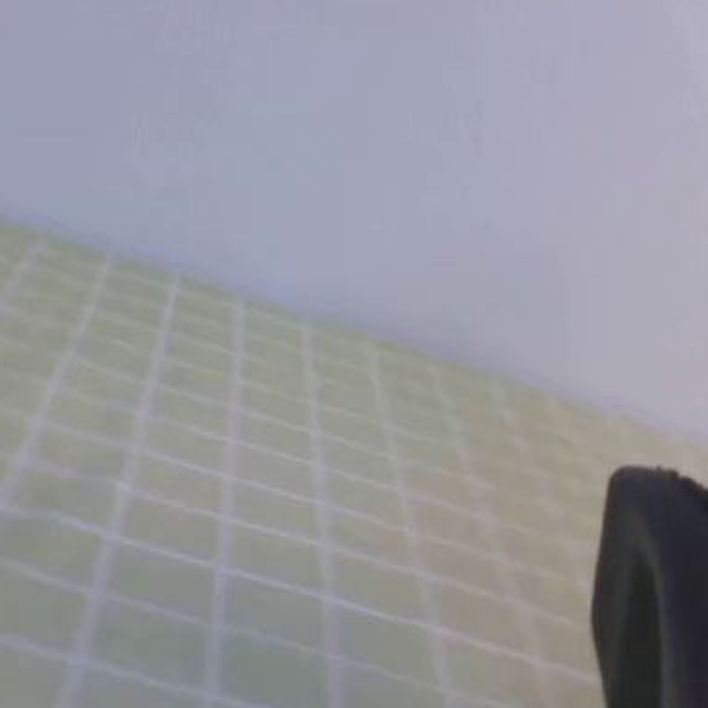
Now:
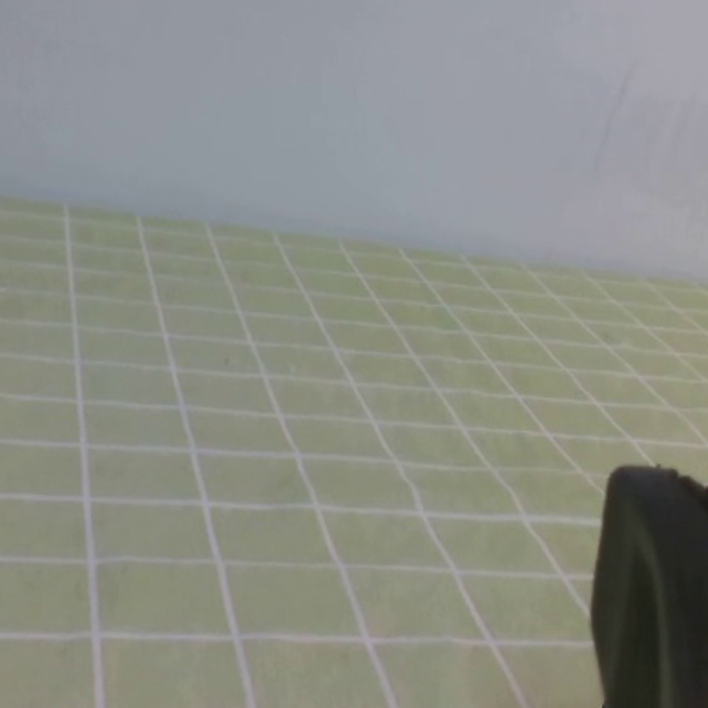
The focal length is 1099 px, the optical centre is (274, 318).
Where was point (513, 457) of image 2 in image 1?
hidden
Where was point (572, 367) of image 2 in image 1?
out of view
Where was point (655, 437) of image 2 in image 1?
out of view
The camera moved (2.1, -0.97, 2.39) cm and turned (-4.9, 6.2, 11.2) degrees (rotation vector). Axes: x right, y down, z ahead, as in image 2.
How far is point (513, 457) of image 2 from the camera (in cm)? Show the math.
Match in image 1: hidden, so can't triangulate
Depth by eye ~ 59.8 cm
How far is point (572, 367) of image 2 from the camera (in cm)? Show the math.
Match in image 1: out of view, so can't triangulate
Depth by eye ~ 72.7 cm
